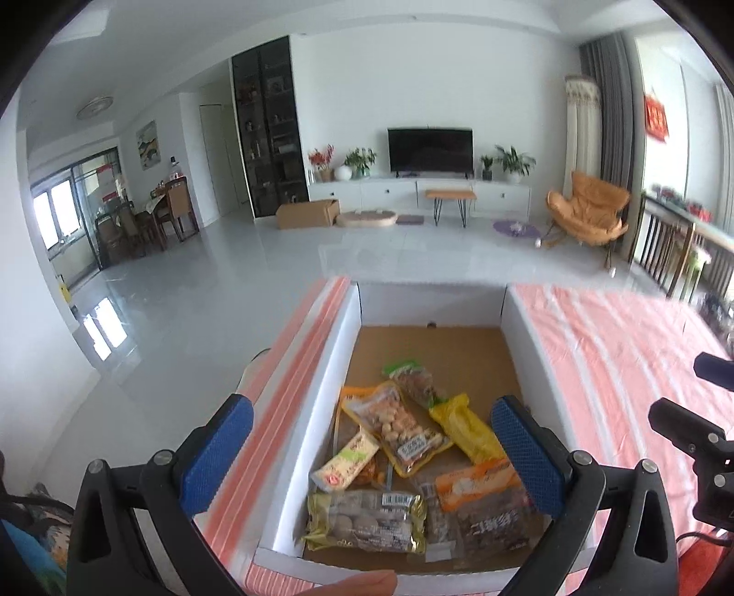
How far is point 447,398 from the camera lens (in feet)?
1.263

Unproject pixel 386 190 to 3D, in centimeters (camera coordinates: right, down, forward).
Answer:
(15.8, -127.5, 268.1)

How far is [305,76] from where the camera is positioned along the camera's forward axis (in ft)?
7.133

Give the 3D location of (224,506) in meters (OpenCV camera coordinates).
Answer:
(-0.187, 0.243, 0.269)

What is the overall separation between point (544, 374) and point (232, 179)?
4824mm

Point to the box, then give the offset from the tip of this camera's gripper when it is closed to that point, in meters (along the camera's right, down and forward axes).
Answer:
(317,413), offset (-0.061, 0.075, 0.179)

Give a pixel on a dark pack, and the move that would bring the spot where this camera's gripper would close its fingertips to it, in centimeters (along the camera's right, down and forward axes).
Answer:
[491, 514], offset (12.9, 17.4, 9.8)

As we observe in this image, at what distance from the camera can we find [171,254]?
2972 mm

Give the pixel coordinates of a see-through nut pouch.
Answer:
(395, 427)

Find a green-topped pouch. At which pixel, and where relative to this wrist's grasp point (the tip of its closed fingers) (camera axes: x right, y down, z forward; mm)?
[413,376], offset (66, 55, 292)

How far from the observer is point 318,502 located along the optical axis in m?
0.251

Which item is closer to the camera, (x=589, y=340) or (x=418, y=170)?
(x=589, y=340)

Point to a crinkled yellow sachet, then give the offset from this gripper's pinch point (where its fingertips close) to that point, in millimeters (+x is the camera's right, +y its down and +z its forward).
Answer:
(464, 429), offset (120, 109, 202)

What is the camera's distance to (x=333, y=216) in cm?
272.0

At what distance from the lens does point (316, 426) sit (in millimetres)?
306

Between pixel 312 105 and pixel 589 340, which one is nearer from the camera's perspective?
pixel 589 340

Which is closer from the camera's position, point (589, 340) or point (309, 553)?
point (309, 553)

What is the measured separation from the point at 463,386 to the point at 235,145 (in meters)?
4.797

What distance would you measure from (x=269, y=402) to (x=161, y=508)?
406 mm

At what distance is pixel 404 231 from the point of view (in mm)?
2474

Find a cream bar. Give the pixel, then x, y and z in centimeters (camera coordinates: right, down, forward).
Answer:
[349,463], at (-2.4, 16.5, 29.1)

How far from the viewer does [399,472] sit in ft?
0.965

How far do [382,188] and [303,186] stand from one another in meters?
0.880
